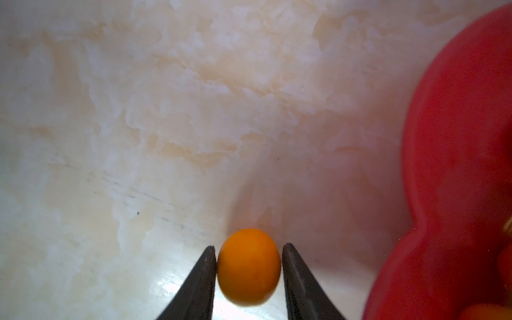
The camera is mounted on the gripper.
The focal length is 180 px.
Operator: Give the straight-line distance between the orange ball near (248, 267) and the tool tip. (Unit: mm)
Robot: 15 millimeters.
